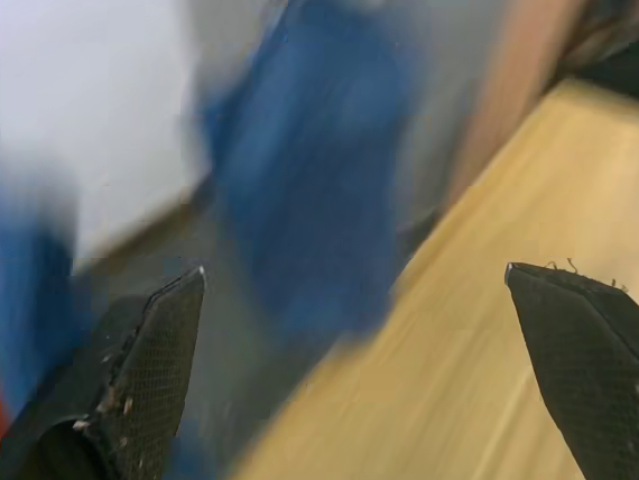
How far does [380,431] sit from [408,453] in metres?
0.019

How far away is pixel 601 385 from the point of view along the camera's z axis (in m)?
0.070

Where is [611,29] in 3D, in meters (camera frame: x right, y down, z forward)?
(0.610, -0.440, 0.908)

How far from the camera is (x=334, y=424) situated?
25.4cm

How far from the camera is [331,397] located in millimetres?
264

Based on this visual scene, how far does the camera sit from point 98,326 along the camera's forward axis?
0.234ft

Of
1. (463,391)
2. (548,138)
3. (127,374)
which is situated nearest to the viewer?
(127,374)

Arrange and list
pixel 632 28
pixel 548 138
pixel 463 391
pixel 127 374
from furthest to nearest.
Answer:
pixel 632 28, pixel 548 138, pixel 463 391, pixel 127 374

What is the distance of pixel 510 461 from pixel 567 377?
0.632ft

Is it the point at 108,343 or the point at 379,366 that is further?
the point at 379,366

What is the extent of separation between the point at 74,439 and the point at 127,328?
0.059ft

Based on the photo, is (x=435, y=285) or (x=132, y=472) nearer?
(x=132, y=472)

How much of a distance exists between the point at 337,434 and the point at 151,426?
0.657ft

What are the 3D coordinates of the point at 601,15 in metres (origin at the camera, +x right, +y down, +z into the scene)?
(0.586, -0.468, 0.903)

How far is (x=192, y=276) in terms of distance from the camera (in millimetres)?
98

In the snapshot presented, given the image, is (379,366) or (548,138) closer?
(379,366)

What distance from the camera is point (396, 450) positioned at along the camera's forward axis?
0.798 feet

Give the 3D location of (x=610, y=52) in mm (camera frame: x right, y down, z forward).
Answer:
(599, -387, 895)

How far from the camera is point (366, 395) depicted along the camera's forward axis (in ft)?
0.867

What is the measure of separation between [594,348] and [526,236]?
29.5cm

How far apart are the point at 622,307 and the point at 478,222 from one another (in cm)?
29.3

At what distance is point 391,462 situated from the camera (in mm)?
239

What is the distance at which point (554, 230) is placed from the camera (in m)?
0.344
